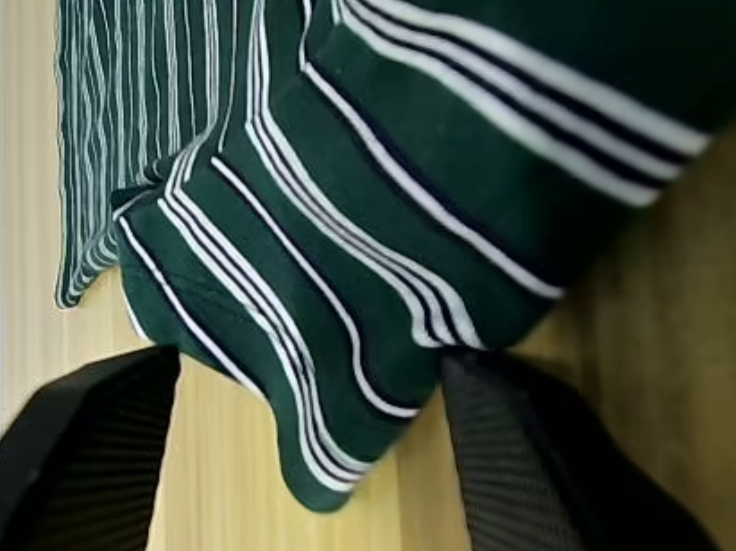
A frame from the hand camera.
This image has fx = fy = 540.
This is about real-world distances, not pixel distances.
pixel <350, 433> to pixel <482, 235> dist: 0.06 m
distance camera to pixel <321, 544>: 0.14 m
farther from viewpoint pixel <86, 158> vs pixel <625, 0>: Pixel <86, 158>
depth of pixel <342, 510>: 0.14 m
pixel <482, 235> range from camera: 0.09 m
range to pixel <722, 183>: 0.08 m
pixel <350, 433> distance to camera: 0.12 m
